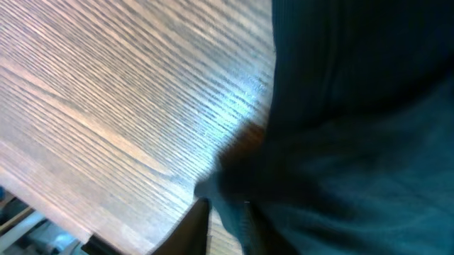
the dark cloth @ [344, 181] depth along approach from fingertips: 0.9 cm
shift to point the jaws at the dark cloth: 5.2 cm right, then 0.7 cm up
